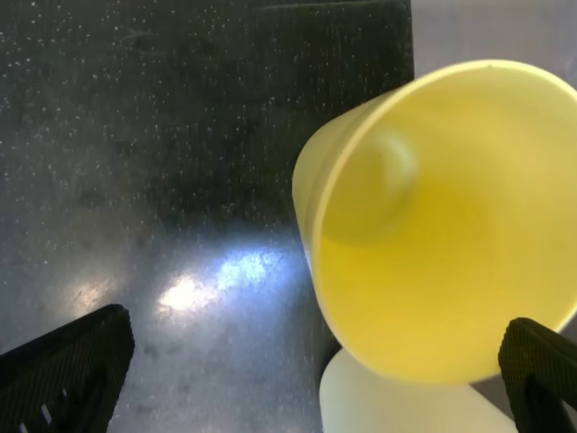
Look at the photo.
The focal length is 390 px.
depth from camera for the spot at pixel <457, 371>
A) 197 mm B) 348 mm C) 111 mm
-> C)
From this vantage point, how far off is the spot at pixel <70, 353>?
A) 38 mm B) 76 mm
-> B)
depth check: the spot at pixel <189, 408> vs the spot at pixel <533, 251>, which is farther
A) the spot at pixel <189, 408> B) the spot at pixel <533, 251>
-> A)
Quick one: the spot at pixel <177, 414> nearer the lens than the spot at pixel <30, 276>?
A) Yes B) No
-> B)
